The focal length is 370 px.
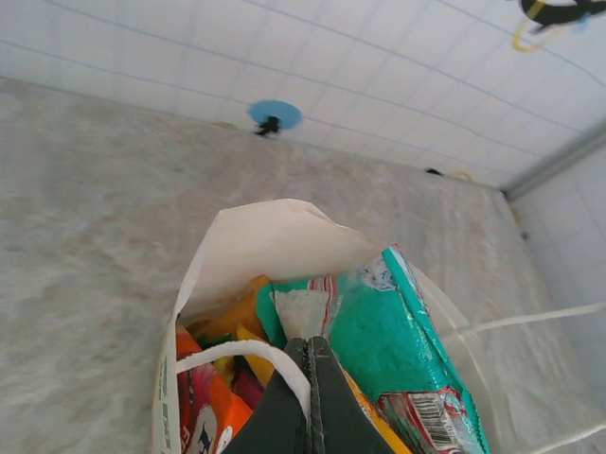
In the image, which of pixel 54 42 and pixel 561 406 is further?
pixel 561 406

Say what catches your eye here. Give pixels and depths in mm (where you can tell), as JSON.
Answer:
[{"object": "white cord handle", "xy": [256, 352]}, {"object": "teal packet", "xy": [398, 321], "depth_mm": 198}]

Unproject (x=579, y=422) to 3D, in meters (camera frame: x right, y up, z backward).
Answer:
(0.465, -0.324, -0.614)

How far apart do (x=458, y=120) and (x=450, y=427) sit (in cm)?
61.3

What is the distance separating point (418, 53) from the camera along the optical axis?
0.537m

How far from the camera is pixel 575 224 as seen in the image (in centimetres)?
78.2

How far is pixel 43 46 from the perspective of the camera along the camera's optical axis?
1.482 feet

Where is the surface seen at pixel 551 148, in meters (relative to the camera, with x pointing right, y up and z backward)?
(0.535, 0.173, -0.787)

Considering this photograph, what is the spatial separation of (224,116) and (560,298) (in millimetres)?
780

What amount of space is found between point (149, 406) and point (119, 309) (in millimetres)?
103

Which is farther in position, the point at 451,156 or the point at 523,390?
the point at 451,156

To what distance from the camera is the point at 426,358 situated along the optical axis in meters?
0.187

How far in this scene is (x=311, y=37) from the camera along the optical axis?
0.492 meters

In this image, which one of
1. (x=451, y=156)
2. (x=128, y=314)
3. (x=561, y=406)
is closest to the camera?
(x=128, y=314)

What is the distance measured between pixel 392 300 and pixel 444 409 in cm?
5.8

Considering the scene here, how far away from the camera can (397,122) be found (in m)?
0.658

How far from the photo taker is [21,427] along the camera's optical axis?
1.031 ft

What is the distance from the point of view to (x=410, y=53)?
1.756 feet
